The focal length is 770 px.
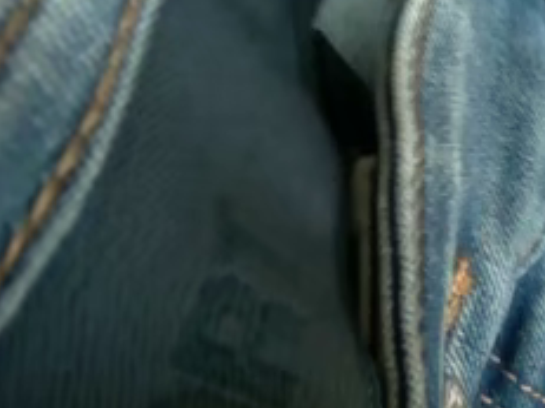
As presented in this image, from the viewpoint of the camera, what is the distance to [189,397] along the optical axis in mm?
84

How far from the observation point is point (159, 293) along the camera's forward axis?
88 mm

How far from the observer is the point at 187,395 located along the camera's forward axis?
0.084 meters

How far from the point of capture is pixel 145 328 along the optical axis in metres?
0.086
